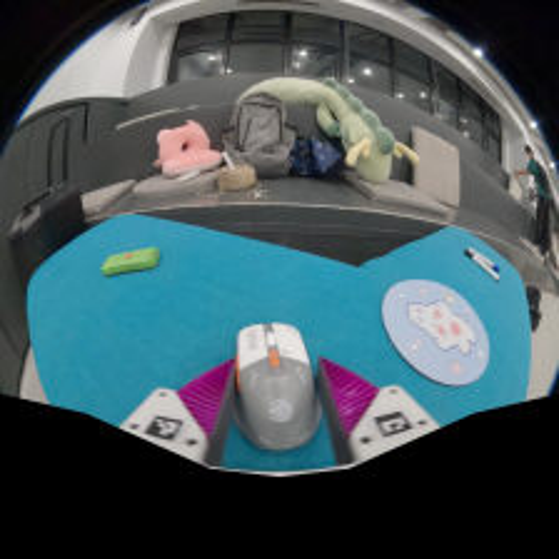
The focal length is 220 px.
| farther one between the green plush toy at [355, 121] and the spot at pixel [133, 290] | the green plush toy at [355, 121] |
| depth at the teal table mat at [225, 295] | 28.0 cm |
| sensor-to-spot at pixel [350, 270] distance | 34.5 cm |
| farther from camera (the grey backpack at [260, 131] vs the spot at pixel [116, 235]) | the grey backpack at [260, 131] |
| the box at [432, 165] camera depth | 96.3 cm |
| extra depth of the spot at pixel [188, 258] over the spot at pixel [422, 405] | 20.0 cm |
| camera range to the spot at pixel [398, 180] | 112.0 cm |
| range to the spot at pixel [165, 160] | 81.1 cm |
